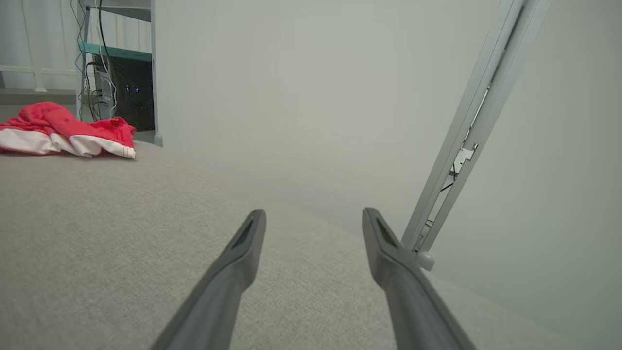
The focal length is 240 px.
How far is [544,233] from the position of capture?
1.495 ft

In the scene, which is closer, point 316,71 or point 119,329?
point 119,329

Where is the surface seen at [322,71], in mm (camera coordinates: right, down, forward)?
(27, -311, 606)

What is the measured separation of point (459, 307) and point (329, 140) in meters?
0.488

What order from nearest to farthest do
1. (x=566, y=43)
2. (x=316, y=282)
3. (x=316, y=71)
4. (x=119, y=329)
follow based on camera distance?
(x=119, y=329), (x=316, y=282), (x=566, y=43), (x=316, y=71)

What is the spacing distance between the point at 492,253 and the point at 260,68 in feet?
2.475

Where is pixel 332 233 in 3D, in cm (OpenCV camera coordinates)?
(2.7, 5.0, 30.6)

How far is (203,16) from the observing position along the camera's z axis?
0.756 metres

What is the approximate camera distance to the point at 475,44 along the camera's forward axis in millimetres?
449

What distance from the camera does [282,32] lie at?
25.03 inches

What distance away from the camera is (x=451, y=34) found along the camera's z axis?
0.463 m

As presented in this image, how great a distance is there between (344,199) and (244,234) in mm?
562

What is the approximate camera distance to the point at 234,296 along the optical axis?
0.076 meters

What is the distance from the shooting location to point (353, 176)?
2.033ft

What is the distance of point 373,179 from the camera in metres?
0.596

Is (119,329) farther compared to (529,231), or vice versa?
(529,231)

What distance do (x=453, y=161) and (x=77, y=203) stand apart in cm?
62.5

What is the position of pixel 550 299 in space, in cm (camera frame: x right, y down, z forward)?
(48.8, 21.7, 46.9)

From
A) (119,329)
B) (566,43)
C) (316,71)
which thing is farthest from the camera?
(316,71)

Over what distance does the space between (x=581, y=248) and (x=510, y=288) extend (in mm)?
150

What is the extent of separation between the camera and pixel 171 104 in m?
0.907

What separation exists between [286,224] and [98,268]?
0.599ft
